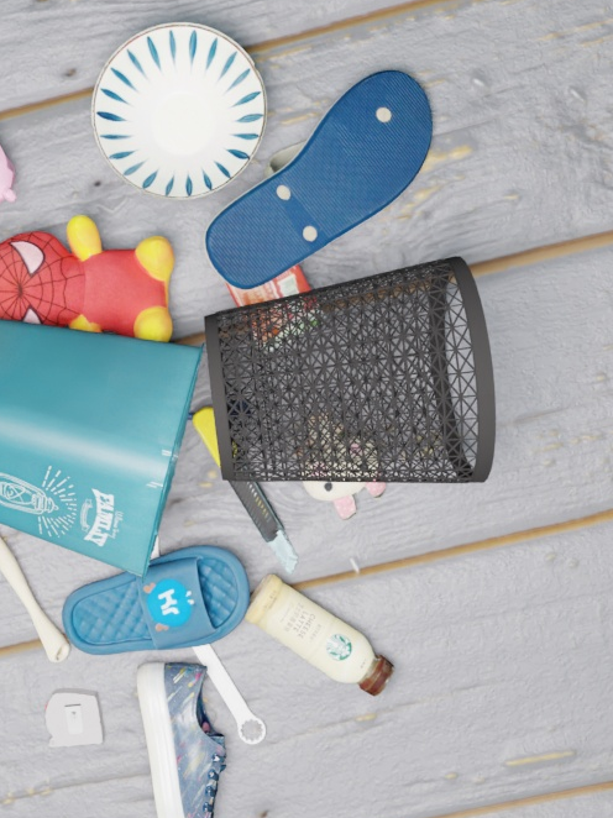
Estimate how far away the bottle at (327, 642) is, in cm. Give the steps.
Edges: (253, 593), (386, 682)
Actual span across the line of sight ≈ 16.7 cm
Span in the image = √((386 − 253)² + (682 − 593)²) = 160 px
Focal length ≈ 1130 px
Distance from the camera = focal length × actual span ÷ span in the image = 1130 × 16.7 ÷ 160 = 117.9 cm
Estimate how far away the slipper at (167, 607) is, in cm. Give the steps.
Edges: (68, 639), (248, 579)
Actual span across the line of sight ≈ 19.8 cm
Span in the image = √((248 − 68)² + (639 − 579)²) = 190 px
Distance from the camera = focal length × actual span ÷ span in the image = 1130 × 19.8 ÷ 190 = 117.8 cm
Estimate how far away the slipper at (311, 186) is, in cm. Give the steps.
Edges: (226, 282), (425, 90)
Actual span across the line of sight ≈ 28.3 cm
Span in the image = √((425 − 226)² + (282 − 90)²) = 277 px
Distance from the camera = focal length × actual span ÷ span in the image = 1130 × 28.3 ÷ 277 = 115.4 cm
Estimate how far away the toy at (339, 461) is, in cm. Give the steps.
Edges: (343, 425), (343, 519)
Actual span across the line of sight ≈ 9.8 cm
Span in the image = 519 − 425 = 94 px
Distance from the camera = focal length × actual span ÷ span in the image = 1130 × 9.8 ÷ 94 = 117.8 cm
